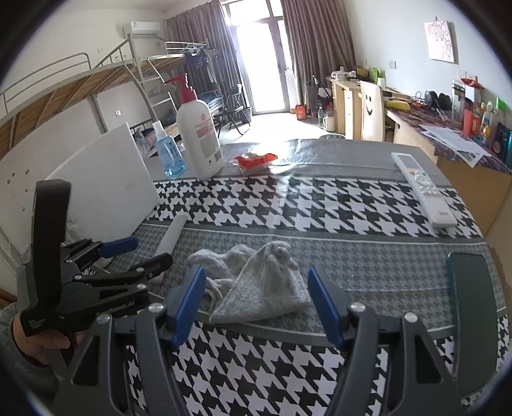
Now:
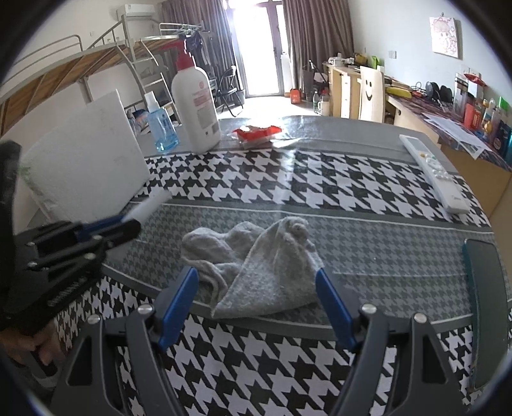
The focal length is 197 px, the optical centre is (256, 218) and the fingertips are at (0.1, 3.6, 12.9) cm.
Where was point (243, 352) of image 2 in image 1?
[234, 351]
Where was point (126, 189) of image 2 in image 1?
[138, 212]
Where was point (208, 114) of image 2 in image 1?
[210, 144]
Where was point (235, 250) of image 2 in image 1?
[230, 268]
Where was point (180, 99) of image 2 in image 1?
[184, 130]
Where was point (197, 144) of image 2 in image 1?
[202, 171]
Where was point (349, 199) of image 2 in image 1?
[334, 222]
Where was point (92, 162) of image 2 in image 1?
[107, 189]
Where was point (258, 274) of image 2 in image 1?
[247, 288]
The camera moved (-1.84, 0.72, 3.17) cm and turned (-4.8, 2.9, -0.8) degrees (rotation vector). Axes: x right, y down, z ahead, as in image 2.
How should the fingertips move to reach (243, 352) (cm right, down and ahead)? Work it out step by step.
In image 1: (234, 351)
Lens distortion: too large to triangulate
Depth ≈ 11.3 cm
Right of the camera ≈ -0.9 cm
Down from the camera ≈ 9.3 cm
Offset = (right, down, depth) - fingertips = (-0.9, 9.3, 11.3) - (0.1, 3.6, 12.9) = (-1.0, 5.7, -1.6) cm
Is that point where the fingertips would close? no
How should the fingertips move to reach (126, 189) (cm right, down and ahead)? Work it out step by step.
In image 1: (138, 212)
Lens distortion: too large to triangulate
Depth ≈ 24.3 cm
Right of the camera ≈ -19.3 cm
Down from the camera ≈ -4.3 cm
Offset = (right, down, depth) - fingertips = (-19.3, -4.3, 24.3) - (0.1, 3.6, 12.9) = (-19.4, -7.9, 11.4) cm
Is that point where the fingertips would close? no
